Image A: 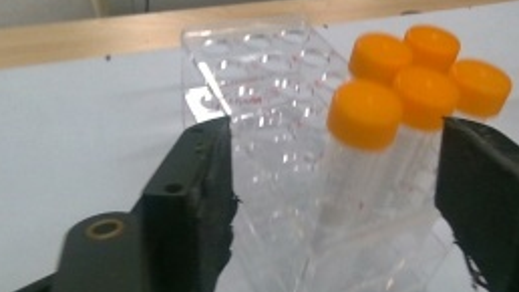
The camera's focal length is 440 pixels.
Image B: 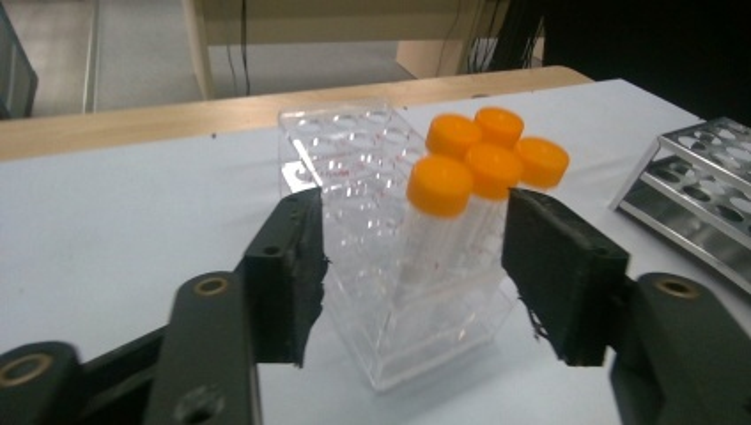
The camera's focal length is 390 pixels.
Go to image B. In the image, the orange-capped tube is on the right.
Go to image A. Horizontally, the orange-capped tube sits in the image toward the right.
